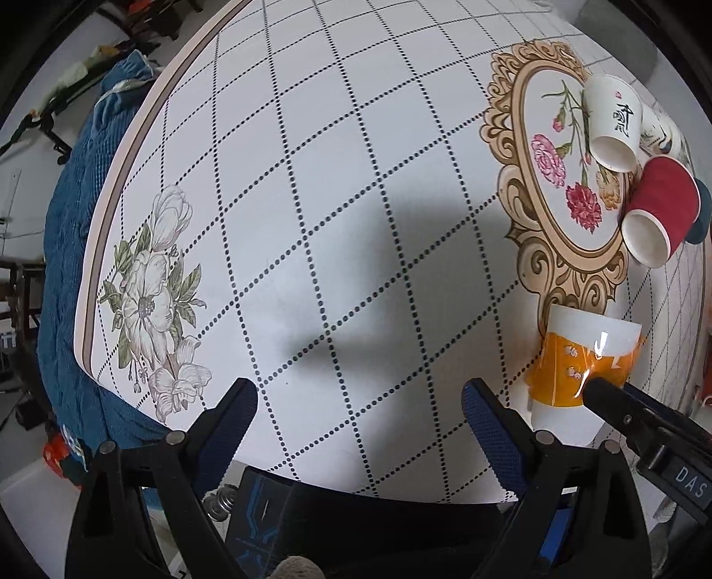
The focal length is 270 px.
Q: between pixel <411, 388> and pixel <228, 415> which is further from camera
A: Pixel <411, 388>.
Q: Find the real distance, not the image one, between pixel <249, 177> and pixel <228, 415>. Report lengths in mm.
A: Approximately 166mm.
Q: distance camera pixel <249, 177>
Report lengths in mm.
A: Approximately 177mm.
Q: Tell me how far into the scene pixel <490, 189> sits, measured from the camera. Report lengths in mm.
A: Approximately 175mm.
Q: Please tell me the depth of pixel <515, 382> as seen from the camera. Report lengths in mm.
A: Approximately 182mm.
